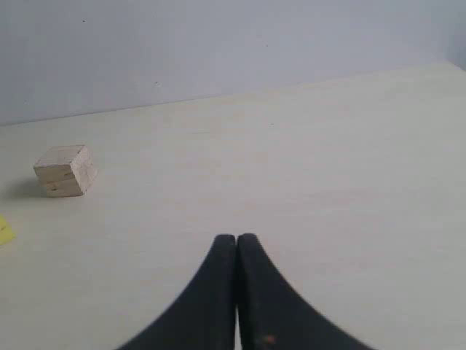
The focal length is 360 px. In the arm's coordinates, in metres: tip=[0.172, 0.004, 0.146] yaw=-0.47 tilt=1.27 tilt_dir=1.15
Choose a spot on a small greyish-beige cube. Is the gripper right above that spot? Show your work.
Small greyish-beige cube: pixel (65, 170)
Where the gripper would land: below the image
Error right in the image ~ -0.224 m
Error up in the image ~ 0.271 m
Image right, in the arm's axes = (cos(yaw), sin(yaw)) = (cos(-0.47), sin(-0.47)) = (0.892, -0.453)
Image up, in the arm's axes = (-sin(yaw), cos(yaw)) = (0.453, 0.892)
Move = error right * image right + error up * image up = -0.224 * (0.892, -0.453) + 0.271 * (0.453, 0.892) = (-0.077, 0.343) m
Target = tip + move = (0.172, 0.004) + (-0.077, 0.343) = (0.095, 0.347) m
Length of the move = sqrt((-0.077)**2 + 0.343**2) = 0.352 m
Lined up (within 0.02 m)? 0.352 >= 0.02, so no
